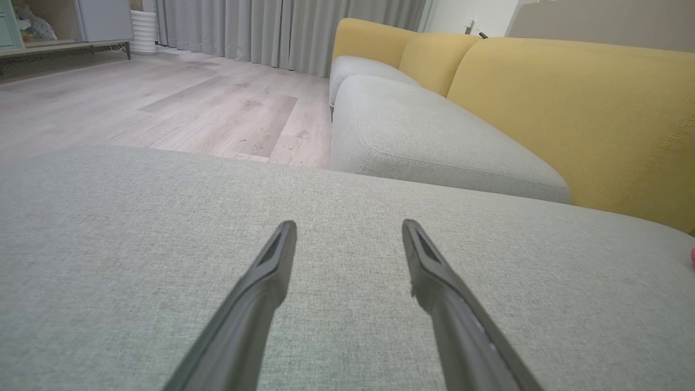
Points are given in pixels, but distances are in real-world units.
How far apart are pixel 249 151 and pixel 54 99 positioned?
105.4 centimetres

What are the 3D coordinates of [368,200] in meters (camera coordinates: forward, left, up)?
(0.280, -0.022, 0.007)

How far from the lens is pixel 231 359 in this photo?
0.182 feet

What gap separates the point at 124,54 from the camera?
89.90 inches

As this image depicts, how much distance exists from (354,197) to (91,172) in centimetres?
25.8

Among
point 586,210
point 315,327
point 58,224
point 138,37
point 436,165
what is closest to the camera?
point 315,327

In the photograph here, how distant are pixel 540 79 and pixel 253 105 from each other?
1.571 m

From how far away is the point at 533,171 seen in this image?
0.613m

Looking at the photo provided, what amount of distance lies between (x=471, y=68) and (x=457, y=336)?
1.523 metres

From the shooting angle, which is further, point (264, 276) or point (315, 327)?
point (315, 327)

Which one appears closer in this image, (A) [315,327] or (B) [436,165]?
(A) [315,327]

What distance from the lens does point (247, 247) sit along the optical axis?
189mm

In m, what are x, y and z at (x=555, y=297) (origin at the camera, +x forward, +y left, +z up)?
(0.200, -0.161, -0.070)

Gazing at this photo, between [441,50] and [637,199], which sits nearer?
[637,199]

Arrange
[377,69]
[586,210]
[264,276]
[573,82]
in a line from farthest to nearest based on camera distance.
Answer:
[377,69] → [573,82] → [586,210] → [264,276]

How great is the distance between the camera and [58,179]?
22.7cm

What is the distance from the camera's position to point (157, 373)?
116 millimetres

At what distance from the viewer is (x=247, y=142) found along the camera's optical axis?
123.9cm

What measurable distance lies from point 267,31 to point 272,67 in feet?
1.298

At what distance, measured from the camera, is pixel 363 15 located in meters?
3.010

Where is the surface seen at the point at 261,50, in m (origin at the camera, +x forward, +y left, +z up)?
(3.120, 1.022, 1.872)

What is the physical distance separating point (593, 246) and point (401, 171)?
0.331 meters

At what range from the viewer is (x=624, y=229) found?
363 millimetres
